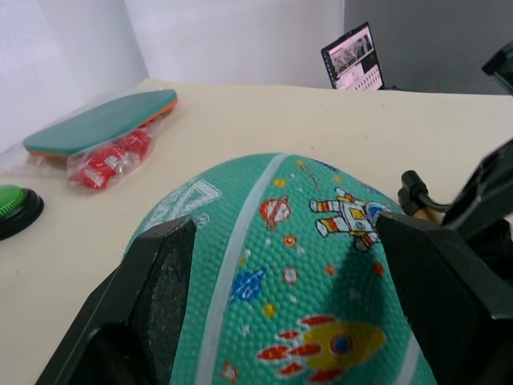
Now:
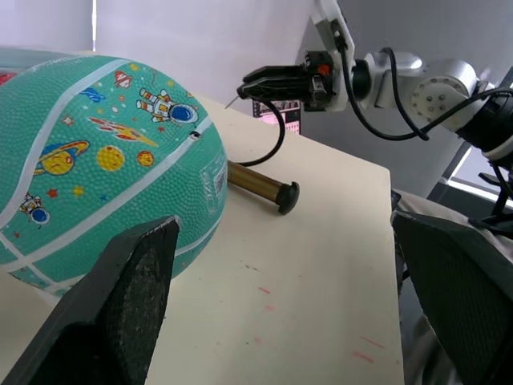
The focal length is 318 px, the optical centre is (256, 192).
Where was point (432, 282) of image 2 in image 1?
on the gripper
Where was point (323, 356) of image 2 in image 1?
out of view
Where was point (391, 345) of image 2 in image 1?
out of view
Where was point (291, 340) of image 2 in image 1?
out of view
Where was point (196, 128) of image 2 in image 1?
moved
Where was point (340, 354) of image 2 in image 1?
out of view
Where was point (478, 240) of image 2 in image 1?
on the gripper
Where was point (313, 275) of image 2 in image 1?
out of view
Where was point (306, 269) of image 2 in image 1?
out of view
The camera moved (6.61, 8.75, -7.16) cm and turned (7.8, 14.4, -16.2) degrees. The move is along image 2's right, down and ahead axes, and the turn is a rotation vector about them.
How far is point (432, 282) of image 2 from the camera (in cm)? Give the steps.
In image 1: it moves with the camera, so can't triangulate
Depth: about 7.9 cm
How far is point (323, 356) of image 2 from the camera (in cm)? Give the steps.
In image 1: out of view, so can't triangulate
Depth: about 25.0 cm
